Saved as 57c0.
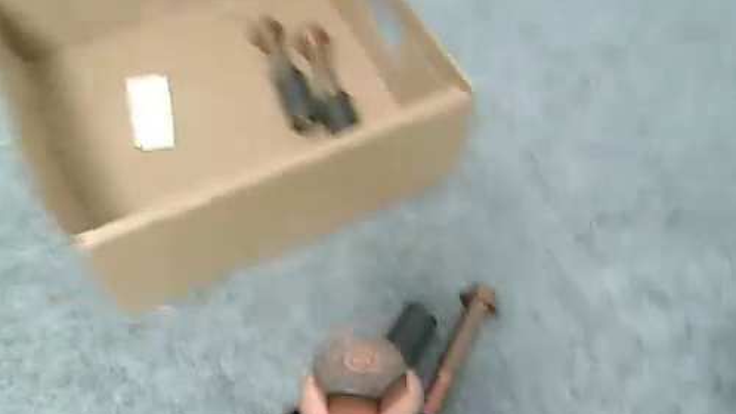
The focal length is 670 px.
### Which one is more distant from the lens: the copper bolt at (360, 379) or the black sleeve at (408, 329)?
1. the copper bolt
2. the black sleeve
2

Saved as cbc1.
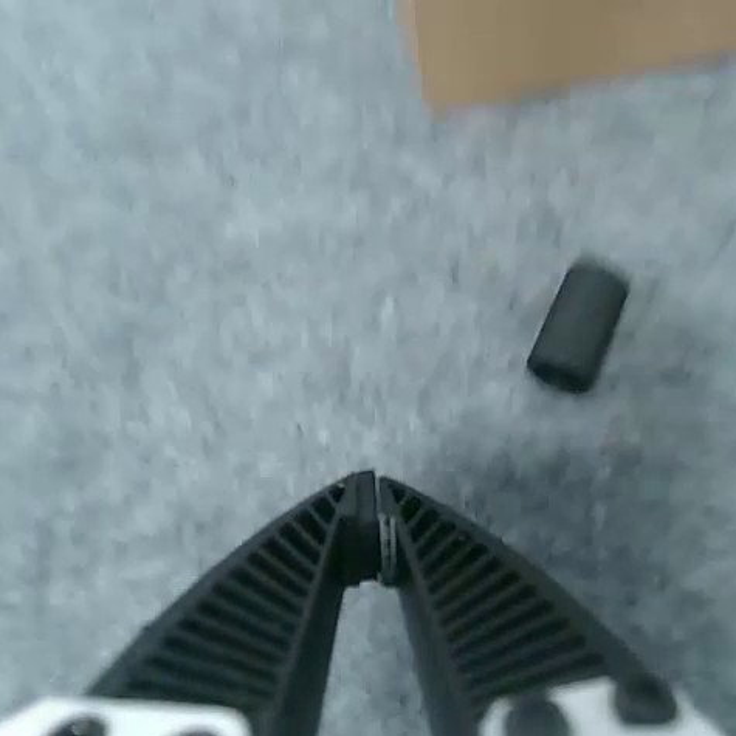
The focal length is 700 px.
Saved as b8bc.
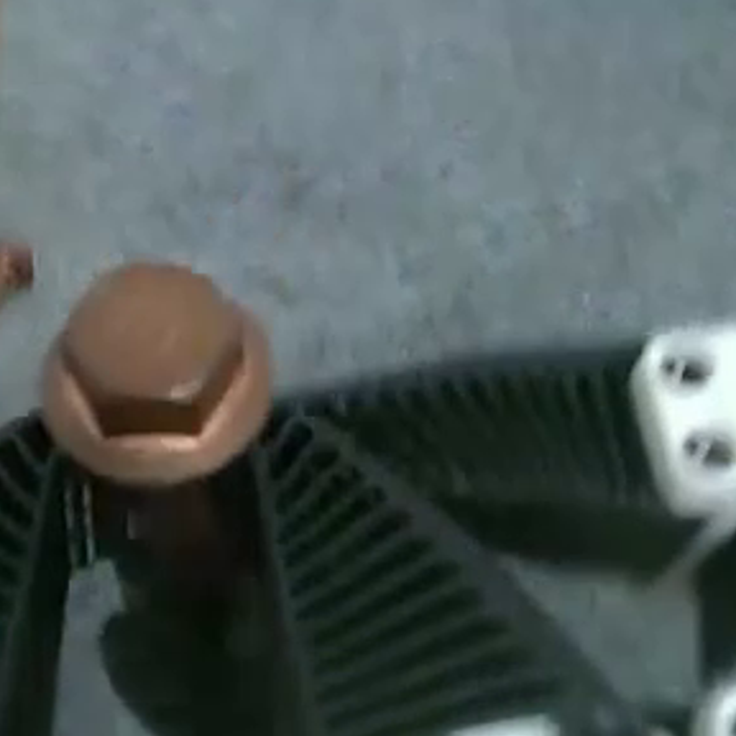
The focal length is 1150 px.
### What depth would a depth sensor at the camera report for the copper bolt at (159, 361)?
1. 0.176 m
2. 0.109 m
2

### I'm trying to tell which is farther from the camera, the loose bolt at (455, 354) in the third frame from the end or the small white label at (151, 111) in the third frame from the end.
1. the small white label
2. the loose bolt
1

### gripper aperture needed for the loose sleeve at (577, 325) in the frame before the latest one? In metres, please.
0.018 m

